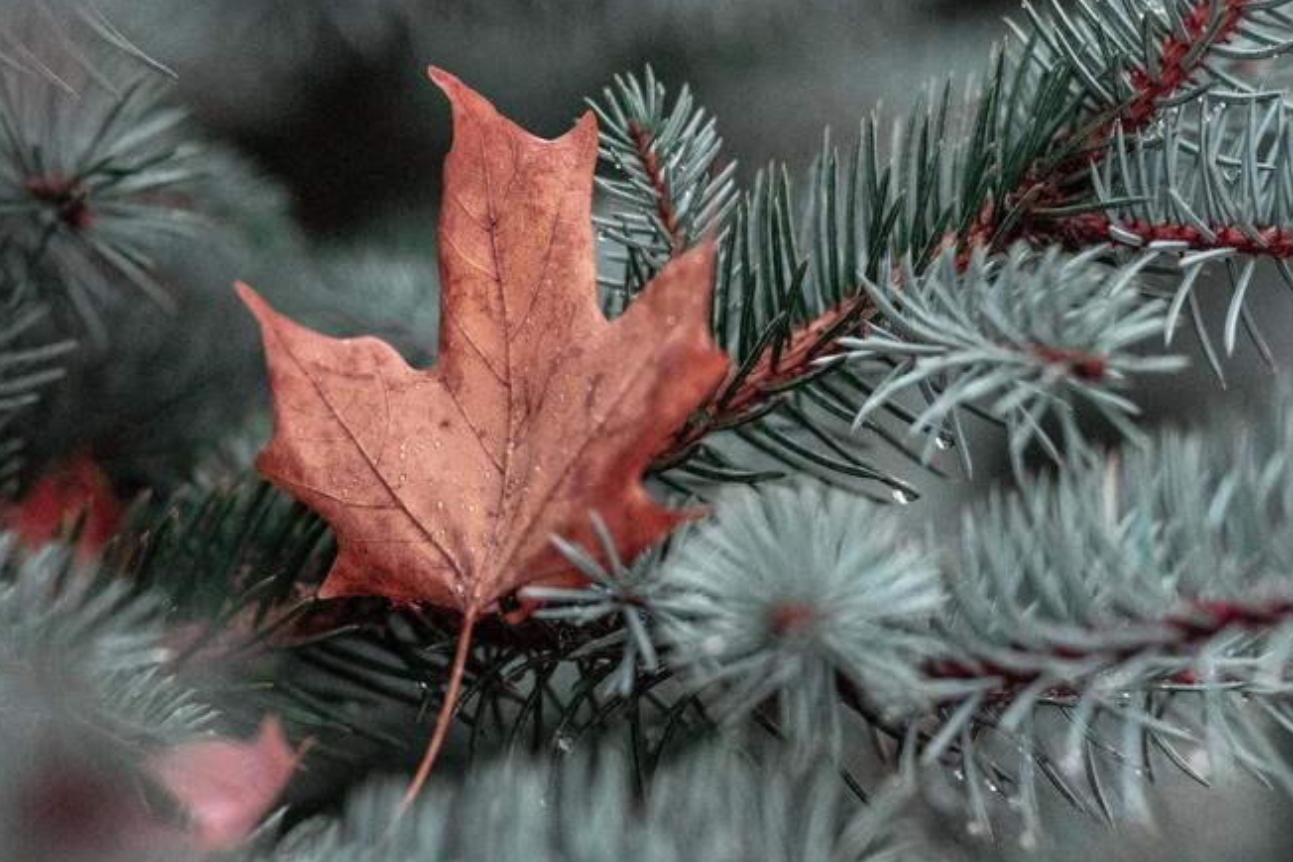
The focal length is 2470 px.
Operator: teleop here, will the dried maple leaf at x=492, y=391 fit between the pads at 0.05 metres open? Return a boolean.
Robot: False
Operator: Give me the width of the small red leaf fragment at x=229, y=781, please.
Robot: Approx. 0.019 metres.
Operator: Sanity check: how long is the leaf stem at x=443, y=712 really?
Robot: Approx. 0.033 metres.
Operator: How far off is the leaf stem at x=443, y=712 from whoever took this picture?
Robot: Approx. 0.371 metres.
Operator: I'm curious how long the dried maple leaf at x=492, y=391 is.
Robot: Approx. 0.109 metres.
